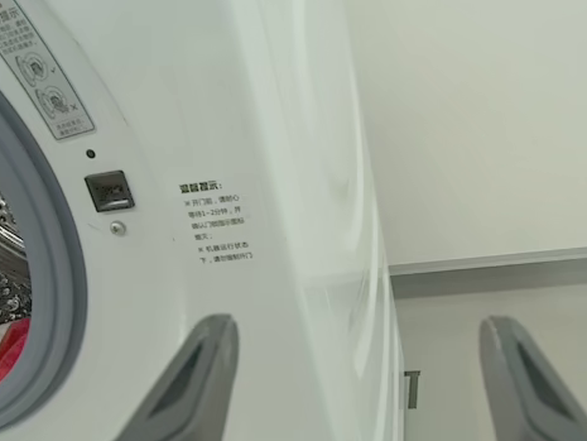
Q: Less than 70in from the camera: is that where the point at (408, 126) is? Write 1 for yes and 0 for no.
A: 1
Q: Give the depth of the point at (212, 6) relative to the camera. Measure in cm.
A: 27
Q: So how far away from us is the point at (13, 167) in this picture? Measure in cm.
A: 33
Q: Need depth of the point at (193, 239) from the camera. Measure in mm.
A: 311
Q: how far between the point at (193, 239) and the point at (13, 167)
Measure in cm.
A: 10
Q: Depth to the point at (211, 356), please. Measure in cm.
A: 9
